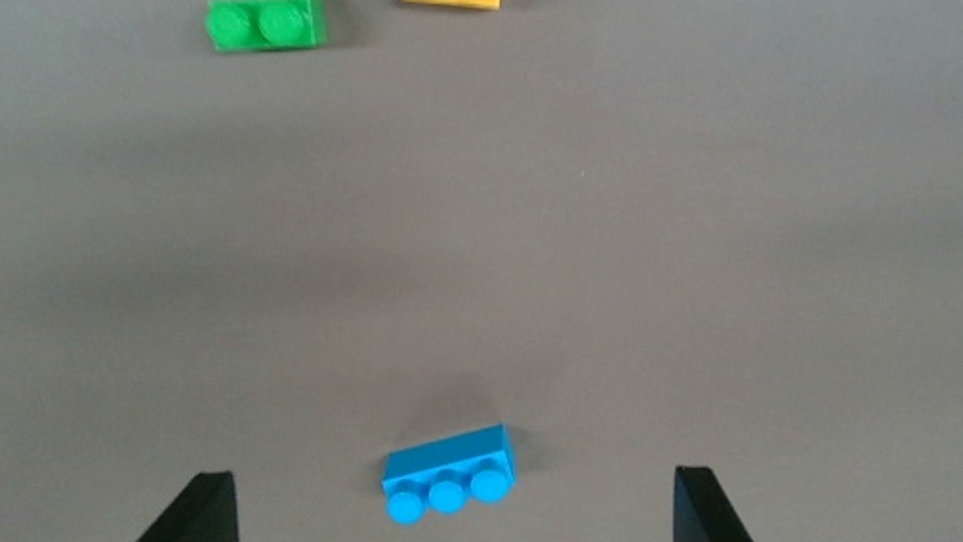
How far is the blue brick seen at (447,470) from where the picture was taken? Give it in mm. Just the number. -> 539
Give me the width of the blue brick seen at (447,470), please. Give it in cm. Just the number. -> 5.6
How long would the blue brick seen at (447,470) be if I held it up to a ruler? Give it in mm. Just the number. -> 99
